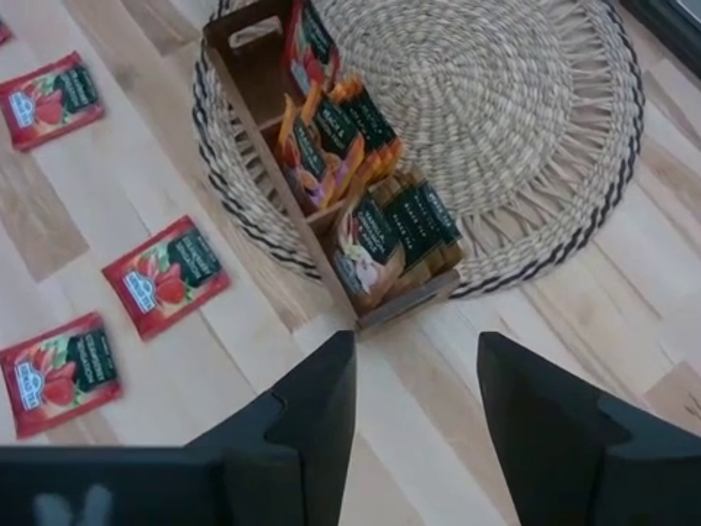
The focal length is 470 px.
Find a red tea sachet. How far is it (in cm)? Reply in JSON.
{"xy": [57, 367], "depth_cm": 33.5}
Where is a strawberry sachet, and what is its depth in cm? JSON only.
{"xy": [47, 101], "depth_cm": 38.8}
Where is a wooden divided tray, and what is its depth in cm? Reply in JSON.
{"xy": [249, 65], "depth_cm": 36.7}
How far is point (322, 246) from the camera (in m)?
0.33
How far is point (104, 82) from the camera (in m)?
0.40
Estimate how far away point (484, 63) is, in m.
0.40
